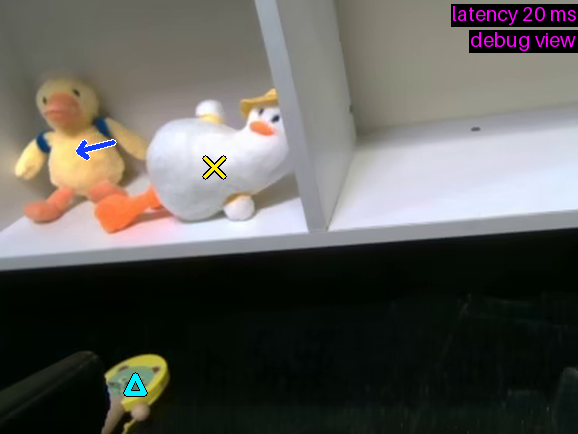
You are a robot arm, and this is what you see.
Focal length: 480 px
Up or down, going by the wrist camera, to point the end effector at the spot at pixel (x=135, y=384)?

down

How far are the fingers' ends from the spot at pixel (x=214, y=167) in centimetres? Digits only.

26.4

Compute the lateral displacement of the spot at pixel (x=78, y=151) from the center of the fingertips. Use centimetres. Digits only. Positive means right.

-24.1

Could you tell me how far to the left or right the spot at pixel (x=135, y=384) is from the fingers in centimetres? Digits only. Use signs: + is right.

-14.4

